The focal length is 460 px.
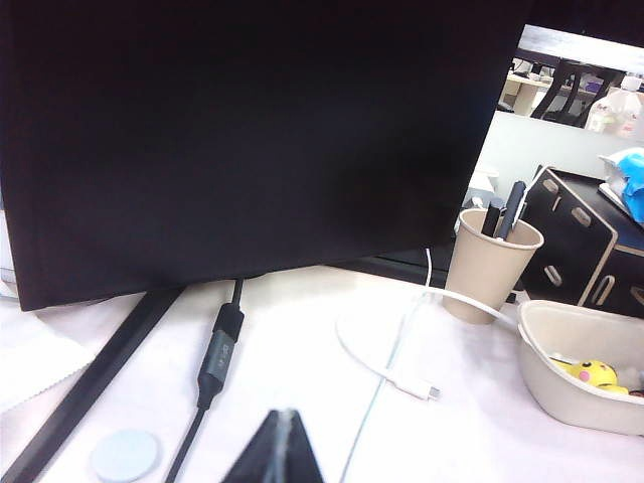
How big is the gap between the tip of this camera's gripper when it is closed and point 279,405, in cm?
22.9

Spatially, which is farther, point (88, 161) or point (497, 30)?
point (497, 30)

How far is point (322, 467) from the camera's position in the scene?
275mm

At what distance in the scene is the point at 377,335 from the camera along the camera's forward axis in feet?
1.300

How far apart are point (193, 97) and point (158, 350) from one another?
182 mm

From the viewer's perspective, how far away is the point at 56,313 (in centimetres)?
34.4

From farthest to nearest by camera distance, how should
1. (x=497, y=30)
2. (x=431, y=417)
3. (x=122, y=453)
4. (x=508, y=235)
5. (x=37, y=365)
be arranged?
1. (x=508, y=235)
2. (x=497, y=30)
3. (x=431, y=417)
4. (x=37, y=365)
5. (x=122, y=453)

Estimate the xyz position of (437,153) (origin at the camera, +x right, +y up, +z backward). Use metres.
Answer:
(0.091, 0.076, -0.390)

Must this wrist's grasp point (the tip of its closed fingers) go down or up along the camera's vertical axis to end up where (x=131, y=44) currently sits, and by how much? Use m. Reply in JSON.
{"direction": "up", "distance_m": 0.140}

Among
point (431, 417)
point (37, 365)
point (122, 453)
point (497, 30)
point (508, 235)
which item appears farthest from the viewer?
point (508, 235)

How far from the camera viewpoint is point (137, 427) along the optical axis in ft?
0.904

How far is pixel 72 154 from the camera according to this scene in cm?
25.1

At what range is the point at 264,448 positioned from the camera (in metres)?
0.083

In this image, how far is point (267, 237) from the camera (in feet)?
1.146

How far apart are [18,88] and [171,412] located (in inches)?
7.90

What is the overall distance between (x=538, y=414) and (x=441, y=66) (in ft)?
0.893

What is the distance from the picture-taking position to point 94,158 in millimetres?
257

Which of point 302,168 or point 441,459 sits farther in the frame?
point 302,168

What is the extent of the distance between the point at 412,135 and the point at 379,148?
3.1 centimetres

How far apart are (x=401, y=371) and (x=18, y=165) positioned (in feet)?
0.948

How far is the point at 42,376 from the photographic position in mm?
287

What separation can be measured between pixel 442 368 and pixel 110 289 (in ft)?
0.844

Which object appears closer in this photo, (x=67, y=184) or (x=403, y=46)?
(x=67, y=184)

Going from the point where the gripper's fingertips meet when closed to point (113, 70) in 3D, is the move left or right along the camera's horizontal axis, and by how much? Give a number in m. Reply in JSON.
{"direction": "left", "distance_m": 0.104}

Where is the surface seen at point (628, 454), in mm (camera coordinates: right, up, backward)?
(214, -152, -327)

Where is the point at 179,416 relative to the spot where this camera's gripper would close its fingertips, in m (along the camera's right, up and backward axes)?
(-0.085, -0.071, -0.193)

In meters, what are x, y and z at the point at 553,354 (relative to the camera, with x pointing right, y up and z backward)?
(0.198, -0.100, -0.408)
